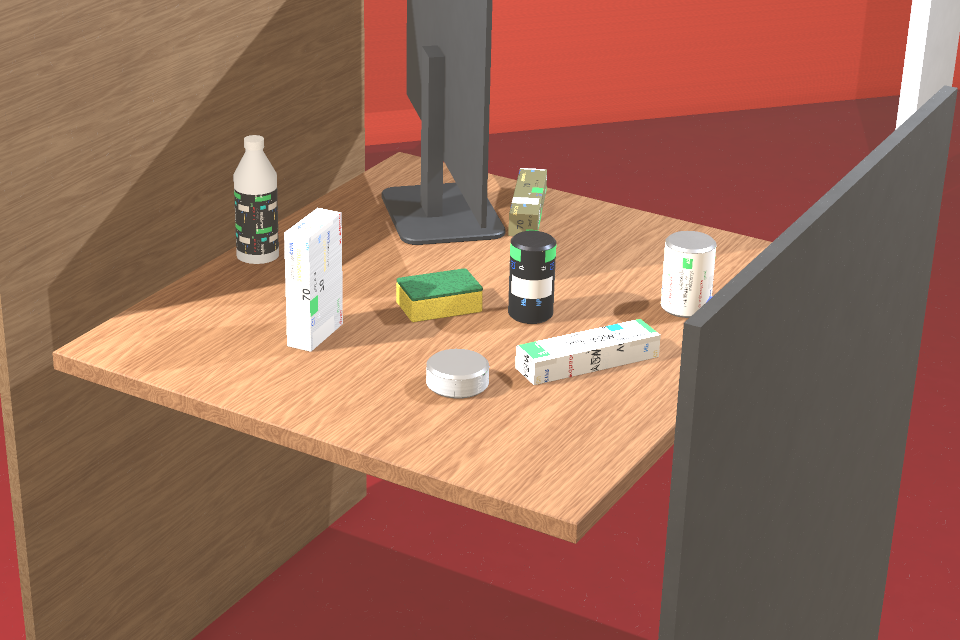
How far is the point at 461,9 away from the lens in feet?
9.084

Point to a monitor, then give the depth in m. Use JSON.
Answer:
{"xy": [448, 124], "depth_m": 2.929}

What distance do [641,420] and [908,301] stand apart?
1.863 ft

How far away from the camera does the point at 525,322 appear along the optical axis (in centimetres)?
271.2

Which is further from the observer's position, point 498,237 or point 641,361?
point 498,237

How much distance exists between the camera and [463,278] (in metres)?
2.753

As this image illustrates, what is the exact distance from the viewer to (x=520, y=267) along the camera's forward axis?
2.676 metres

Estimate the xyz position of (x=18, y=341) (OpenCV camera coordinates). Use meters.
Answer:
(-0.654, 0.030, 2.659)

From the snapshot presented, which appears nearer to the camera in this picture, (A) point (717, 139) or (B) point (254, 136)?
(B) point (254, 136)

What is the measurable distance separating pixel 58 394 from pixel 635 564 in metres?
1.213

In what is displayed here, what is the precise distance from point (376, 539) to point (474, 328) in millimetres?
955

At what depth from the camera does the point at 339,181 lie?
330.6cm

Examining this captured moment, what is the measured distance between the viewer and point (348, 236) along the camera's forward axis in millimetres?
2975

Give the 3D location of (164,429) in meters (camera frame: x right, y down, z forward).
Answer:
(-0.509, 0.177, 3.026)

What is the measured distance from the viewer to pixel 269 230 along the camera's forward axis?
9.384 ft

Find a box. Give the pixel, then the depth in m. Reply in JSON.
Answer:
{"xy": [313, 279], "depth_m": 2.583}

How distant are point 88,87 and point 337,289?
45.4 cm

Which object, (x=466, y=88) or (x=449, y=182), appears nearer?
(x=466, y=88)

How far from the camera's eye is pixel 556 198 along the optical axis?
3131 millimetres
